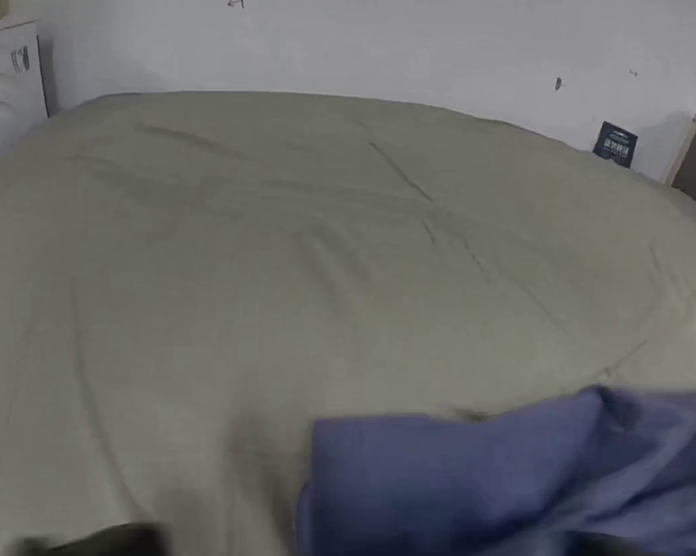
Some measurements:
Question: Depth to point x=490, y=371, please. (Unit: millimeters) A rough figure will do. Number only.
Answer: 247

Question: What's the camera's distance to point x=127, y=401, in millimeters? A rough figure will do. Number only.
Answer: 198

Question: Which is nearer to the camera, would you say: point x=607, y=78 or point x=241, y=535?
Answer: point x=241, y=535

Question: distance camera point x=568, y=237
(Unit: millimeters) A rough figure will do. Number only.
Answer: 448

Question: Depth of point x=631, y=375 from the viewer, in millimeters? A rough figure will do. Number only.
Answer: 268

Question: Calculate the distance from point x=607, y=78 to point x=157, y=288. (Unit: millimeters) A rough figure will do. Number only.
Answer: 1415

